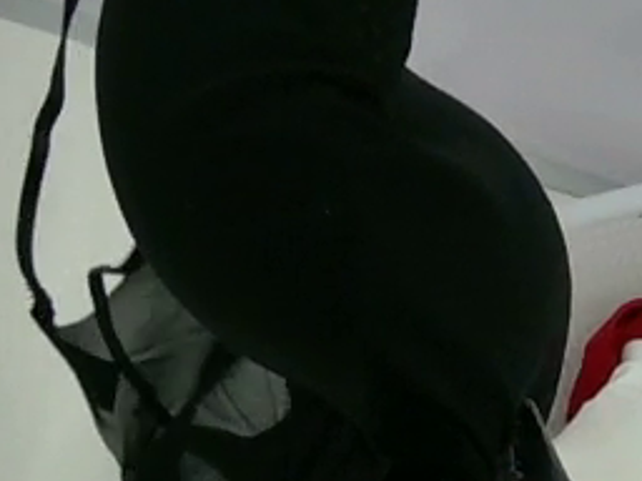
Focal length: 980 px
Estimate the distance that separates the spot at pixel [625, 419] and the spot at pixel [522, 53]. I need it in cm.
23.3
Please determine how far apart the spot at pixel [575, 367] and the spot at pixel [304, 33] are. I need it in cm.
49.6
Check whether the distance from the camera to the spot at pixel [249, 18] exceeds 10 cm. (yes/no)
yes
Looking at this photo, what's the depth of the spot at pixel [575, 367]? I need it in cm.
59.2
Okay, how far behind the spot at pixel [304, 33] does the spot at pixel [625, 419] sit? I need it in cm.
38.2
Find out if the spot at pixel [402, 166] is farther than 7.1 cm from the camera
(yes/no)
yes
